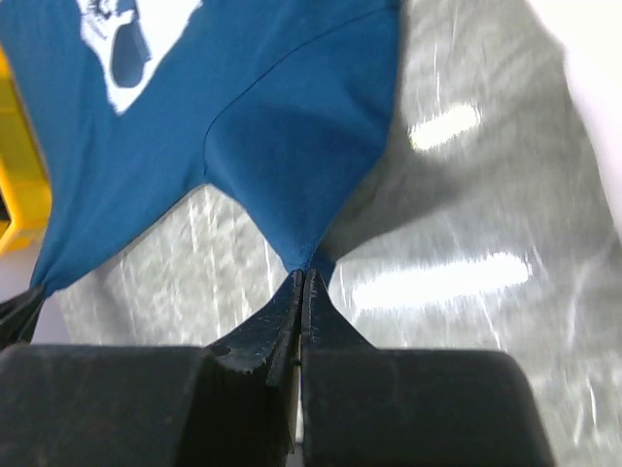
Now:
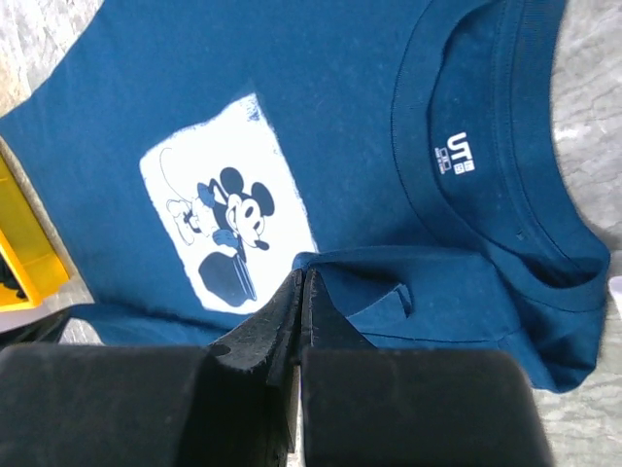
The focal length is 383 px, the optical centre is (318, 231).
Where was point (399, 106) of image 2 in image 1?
out of view
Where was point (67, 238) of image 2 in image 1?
[55, 161]
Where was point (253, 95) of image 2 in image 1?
out of view
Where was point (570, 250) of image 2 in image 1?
out of view
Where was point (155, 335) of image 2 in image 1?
[113, 238]
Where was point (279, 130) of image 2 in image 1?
out of view
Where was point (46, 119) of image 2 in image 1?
[41, 29]
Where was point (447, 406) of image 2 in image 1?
on the gripper
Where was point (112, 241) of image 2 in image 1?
[84, 141]
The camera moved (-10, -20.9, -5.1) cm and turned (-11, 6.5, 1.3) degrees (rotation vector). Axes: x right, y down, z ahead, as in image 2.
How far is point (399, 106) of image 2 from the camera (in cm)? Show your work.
Same point in image 1: out of view, so can't triangulate
Depth ≈ 22.1 cm
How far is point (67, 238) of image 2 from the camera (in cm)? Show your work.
Same point in image 1: (55, 161)
Lens distortion: small
Corrected for the turn = (55, 161) rotated by (11, -6.5, -1.3) degrees = (-36, 78)
Parallax in y = 78 - 238 = -160 px
Pixels from centre = 78 - 231 = -153 px
Depth = (focal length * move down - pixels from centre * move ahead) / parallax = (383 * (-20.9) - (-153) * (-5.1)) / (-160) = (-8004.7 - 780.3) / (-160) = -8785 / (-160) = 54.9 cm
